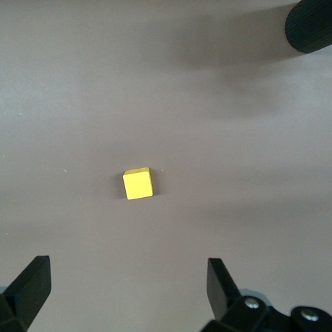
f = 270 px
Point (24,91) sits deeper in the scene than the black cylinder at (328,24), by 0.096 m.
Point (267,295) is at a depth of 0.620 m.
The camera is separated from the block at (137,183) by 0.507 m.
The segment joining the block at (137,183) and the black cylinder at (328,24) has a length of 0.396 m.
